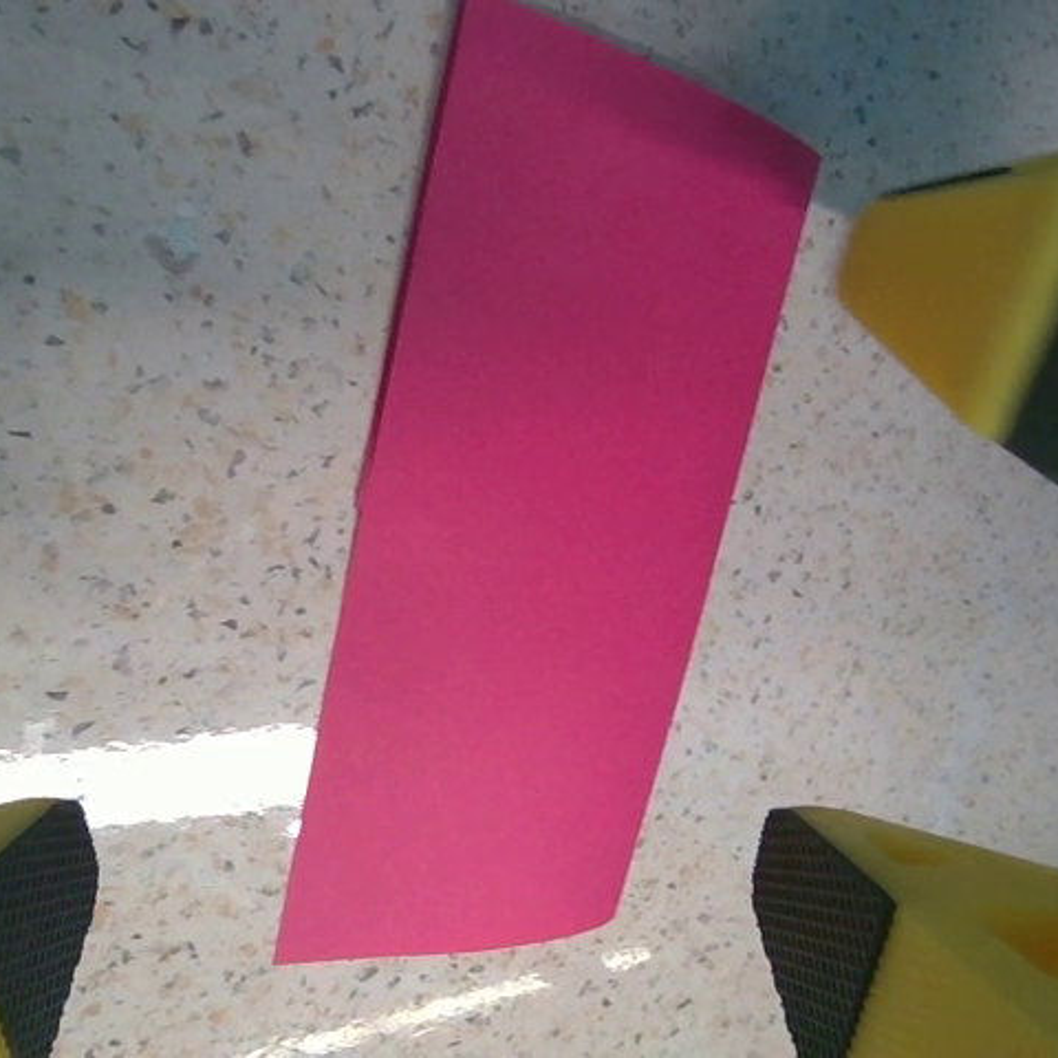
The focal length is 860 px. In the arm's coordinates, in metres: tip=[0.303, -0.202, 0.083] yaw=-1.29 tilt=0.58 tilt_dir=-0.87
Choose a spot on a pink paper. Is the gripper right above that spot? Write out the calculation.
Pink paper: pixel (605, 241)
Going straight down, the gripper lands at: (220, 634)
Gap right in the picture ≈ 0.085 m
Gap up in the picture ≈ 0.070 m
Picture right, in the arm's axes = (cos(yaw), sin(yaw)) = (cos(-1.29), sin(-1.29)) = (0.277, -0.961)
Picture up, in the arm's axes = (-sin(yaw), cos(yaw)) = (0.961, 0.277)
Move = gap right × picture right + gap up × picture up = 0.085 × (0.277, -0.961) + 0.070 × (0.961, 0.277) = (0.091, -0.062) m
Goal = tip + move = (0.303, -0.202) + (0.091, -0.062) = (0.394, -0.264) m
Length of the move = √(0.091² + (-0.062)²) = 0.110 m
Lined up (within 0.02 m)? 0.110 ≥ 0.02, so no
